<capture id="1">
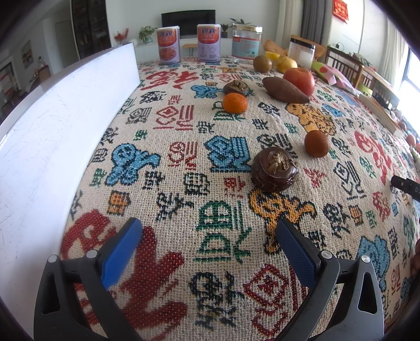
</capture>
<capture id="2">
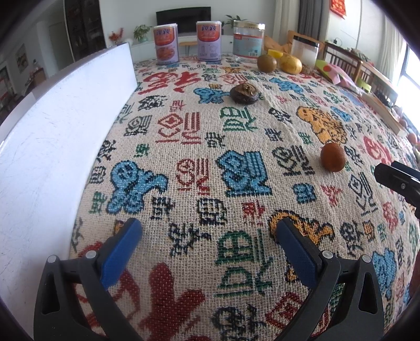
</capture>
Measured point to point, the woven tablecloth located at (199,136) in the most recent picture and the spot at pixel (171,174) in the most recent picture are 55 millimetres apart.
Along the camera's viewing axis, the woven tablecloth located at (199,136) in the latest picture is 169 millimetres out.
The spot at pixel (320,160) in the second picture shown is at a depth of 150 millimetres.
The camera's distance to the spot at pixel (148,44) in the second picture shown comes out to 1859 millimetres.
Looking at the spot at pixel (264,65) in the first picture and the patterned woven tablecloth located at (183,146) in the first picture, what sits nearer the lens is the patterned woven tablecloth located at (183,146) in the first picture.
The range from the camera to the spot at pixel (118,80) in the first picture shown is 198 millimetres.
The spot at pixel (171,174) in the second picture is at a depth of 140 millimetres.
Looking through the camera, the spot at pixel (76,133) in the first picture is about 125 millimetres away.
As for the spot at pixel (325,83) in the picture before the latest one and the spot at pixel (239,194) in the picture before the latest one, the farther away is the spot at pixel (325,83) in the picture before the latest one.
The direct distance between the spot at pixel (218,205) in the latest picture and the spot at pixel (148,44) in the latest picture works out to 2894 millimetres.
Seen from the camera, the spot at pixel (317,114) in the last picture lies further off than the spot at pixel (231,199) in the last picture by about 82 millimetres.
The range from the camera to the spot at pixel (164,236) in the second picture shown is 108 millimetres.
